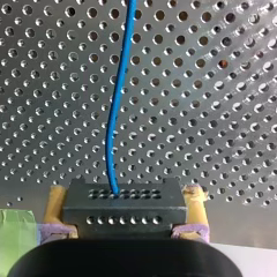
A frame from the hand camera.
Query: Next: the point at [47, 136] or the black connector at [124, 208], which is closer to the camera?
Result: the black connector at [124, 208]
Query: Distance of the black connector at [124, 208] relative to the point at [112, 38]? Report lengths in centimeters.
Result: 23.8 centimeters
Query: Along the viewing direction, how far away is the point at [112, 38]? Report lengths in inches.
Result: 12.8 inches
